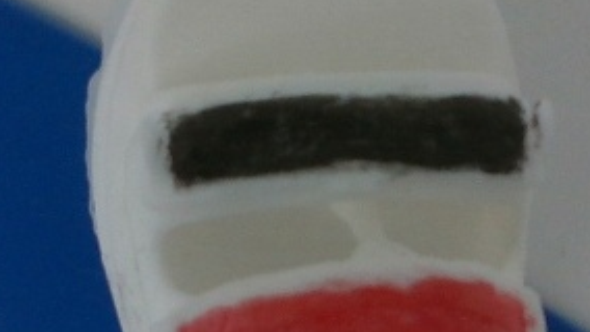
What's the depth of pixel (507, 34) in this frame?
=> 167 mm
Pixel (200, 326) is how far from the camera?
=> 99 mm
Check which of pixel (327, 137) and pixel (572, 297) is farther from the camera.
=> pixel (572, 297)
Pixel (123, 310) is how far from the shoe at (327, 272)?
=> 83 mm
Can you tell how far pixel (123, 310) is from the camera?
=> 172 mm
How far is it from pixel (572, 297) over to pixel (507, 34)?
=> 52 mm
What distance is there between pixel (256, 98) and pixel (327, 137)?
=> 9 mm
